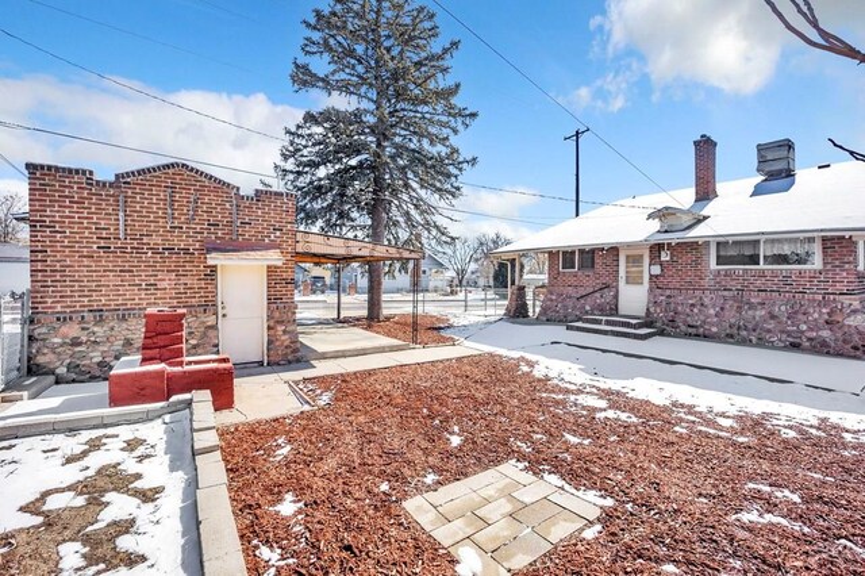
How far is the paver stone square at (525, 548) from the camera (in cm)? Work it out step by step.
Endpoints: (500, 564), (543, 538)
Physical size ≈ 32.7 cm
Size in pixels = √((543 − 500)² + (564 − 538)²) = 50 px
Focal length ≈ 390 px
Depth = focal length × physical size / size in pixels = 390 × 32.7 / 50 = 255.1 cm
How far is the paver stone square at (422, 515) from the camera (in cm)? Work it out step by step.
Endpoints: (410, 498), (439, 527)
Physical size ≈ 31.2 cm
Size in pixels = √((439 − 410)² + (527 − 498)²) = 41 px
Depth = focal length × physical size / size in pixels = 390 × 31.2 / 41 = 296.8 cm
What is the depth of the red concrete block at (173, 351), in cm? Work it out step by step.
Endpoints: (159, 356), (185, 349)
Physical size ≈ 39.2 cm
Size in pixels = √((185 − 159)² + (356 − 349)²) = 27 px
Depth = focal length × physical size / size in pixels = 390 × 39.2 / 27 = 566.2 cm
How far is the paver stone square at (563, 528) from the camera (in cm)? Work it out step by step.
Endpoints: (534, 529), (586, 522)
Physical size ≈ 38.7 cm
Size in pixels = √((586 − 534)² + (529 − 522)²) = 52 px
Depth = focal length × physical size / size in pixels = 390 × 38.7 / 52 = 290.3 cm
